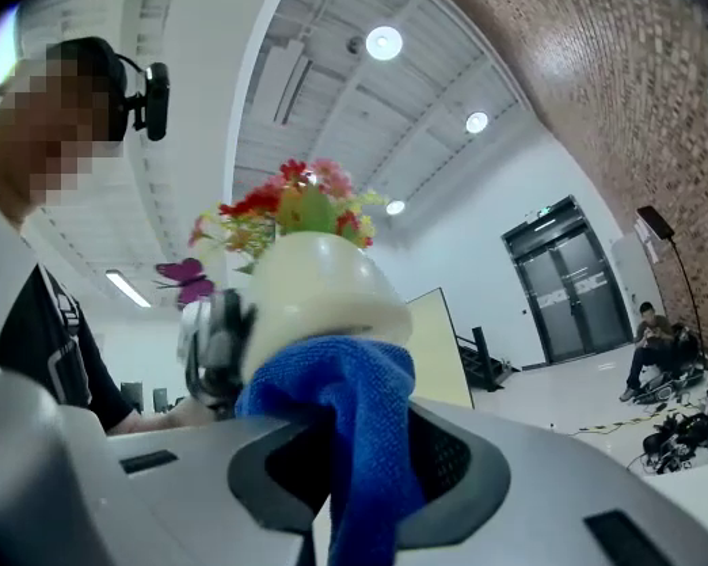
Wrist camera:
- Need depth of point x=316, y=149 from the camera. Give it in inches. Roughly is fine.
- 176 in
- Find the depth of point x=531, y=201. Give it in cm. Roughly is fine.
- 365 cm
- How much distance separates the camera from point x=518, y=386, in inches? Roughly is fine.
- 111 in
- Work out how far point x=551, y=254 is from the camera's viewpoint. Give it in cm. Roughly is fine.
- 337 cm
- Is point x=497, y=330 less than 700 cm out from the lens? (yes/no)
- Yes
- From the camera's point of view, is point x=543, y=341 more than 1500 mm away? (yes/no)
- Yes
